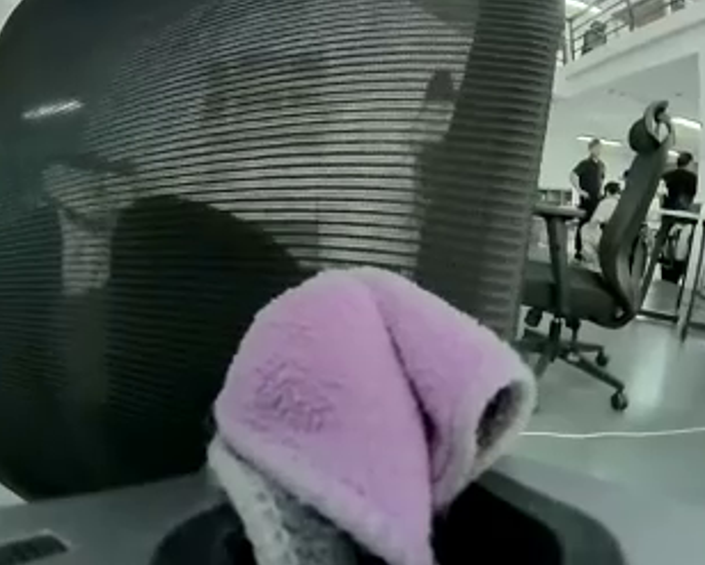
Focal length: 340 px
In this image, the depth of pixel (680,435) is roughly 78.2 cm.
Between pixel (674,440) and pixel (701,335), the one more in the foreground is pixel (674,440).
Relative to the camera, pixel (616,42) sits at a depth of 287.2 cm.
From the camera's viewpoint, the closer of pixel (701,447) and pixel (671,387) is pixel (701,447).
The depth at pixel (610,392) is 108.0 cm.
